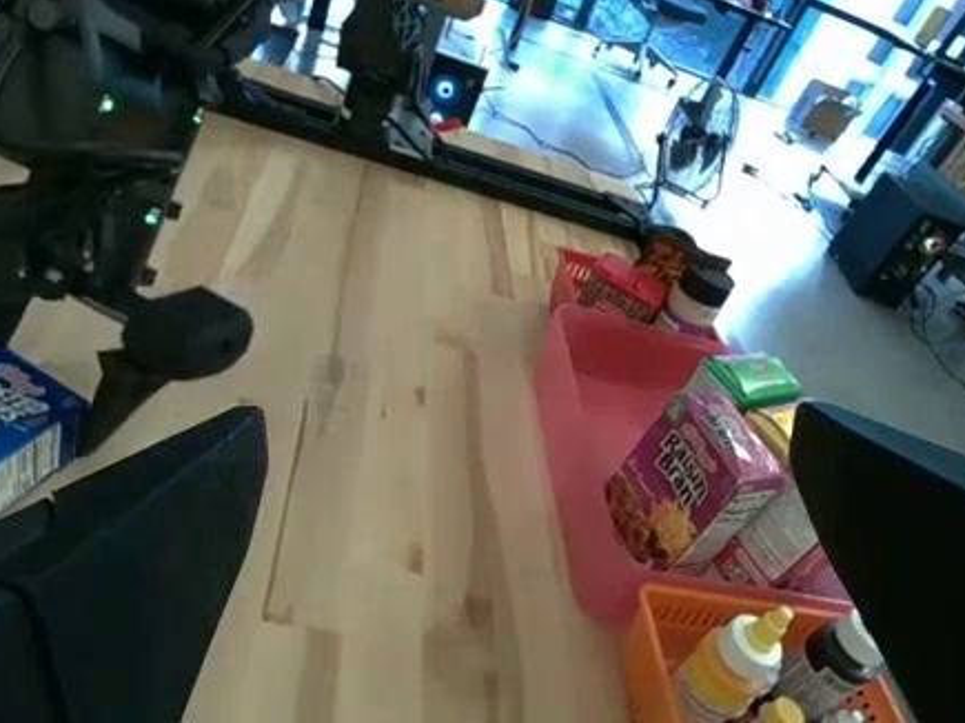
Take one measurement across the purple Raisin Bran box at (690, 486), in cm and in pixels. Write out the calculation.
Real size ~ 7.8 cm
Endpoints: (641, 441), (737, 529)
Apparent size = sqrt((737 - 641)**2 + (529 - 441)**2) = 130 px
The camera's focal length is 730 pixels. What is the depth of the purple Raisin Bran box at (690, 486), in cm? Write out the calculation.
Distance = focal length * real size / apparent size = 730 * 7.8 / 130 = 43.8 cm
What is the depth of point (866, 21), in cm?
459.5
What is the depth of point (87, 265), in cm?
35.4
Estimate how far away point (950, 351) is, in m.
3.229
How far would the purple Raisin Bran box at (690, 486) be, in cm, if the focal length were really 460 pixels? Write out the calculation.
Distance = focal length * real size / apparent size = 460 * 7.8 / 130 = 27.6 cm
